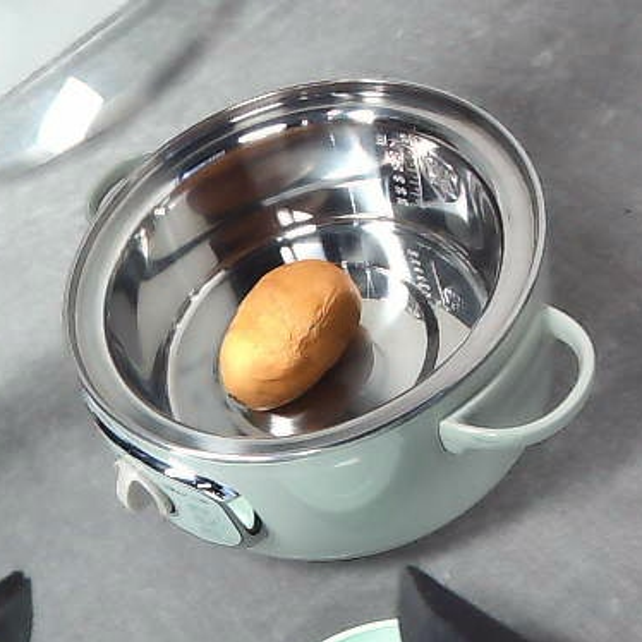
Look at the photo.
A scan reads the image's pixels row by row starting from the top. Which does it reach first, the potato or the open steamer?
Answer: the potato
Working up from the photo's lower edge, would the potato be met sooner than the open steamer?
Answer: no
